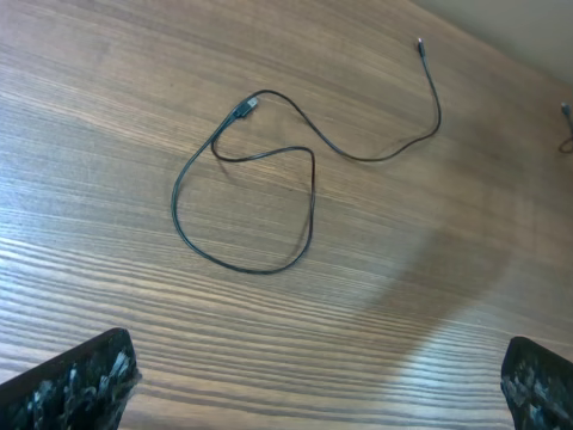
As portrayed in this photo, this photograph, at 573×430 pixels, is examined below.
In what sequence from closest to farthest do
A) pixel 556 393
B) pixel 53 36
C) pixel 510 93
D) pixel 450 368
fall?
1. pixel 556 393
2. pixel 53 36
3. pixel 450 368
4. pixel 510 93

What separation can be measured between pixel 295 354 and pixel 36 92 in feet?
1.19

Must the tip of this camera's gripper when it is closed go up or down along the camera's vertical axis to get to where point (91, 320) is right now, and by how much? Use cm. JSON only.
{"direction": "down", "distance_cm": 5.9}

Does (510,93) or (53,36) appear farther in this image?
(510,93)

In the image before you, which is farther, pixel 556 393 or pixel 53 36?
pixel 53 36

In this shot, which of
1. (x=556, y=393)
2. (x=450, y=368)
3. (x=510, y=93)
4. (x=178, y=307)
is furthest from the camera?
(x=510, y=93)

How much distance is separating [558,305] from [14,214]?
0.70m

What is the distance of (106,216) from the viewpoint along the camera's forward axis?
0.38 m

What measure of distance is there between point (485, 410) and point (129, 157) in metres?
0.52

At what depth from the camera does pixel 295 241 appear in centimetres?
44.0

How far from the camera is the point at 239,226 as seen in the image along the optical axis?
422 mm

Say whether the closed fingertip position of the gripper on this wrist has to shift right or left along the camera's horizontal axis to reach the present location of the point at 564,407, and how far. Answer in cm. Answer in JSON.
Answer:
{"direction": "right", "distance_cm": 4.5}

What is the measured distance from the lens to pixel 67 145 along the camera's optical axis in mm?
387

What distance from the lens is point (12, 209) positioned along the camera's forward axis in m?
0.36

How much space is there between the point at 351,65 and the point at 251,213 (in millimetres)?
266

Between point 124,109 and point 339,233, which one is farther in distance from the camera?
point 339,233

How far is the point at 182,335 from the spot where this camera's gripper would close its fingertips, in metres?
0.31

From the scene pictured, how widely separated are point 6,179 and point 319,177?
306mm

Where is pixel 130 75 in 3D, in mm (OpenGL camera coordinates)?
(-163, 147, -425)

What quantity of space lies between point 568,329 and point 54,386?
69.4cm

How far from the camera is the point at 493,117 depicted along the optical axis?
2.017 feet

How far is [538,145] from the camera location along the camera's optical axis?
2.098 feet

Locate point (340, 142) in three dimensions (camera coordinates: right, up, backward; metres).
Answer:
(0.071, 0.093, -0.496)

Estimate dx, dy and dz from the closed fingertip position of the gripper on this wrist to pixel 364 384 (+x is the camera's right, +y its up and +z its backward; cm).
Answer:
(7.9, -15.5, -32.9)

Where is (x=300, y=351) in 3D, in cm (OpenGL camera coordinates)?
(1.5, -14.5, -40.9)

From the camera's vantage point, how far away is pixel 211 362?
14.93 inches

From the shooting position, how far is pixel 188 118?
0.43 metres
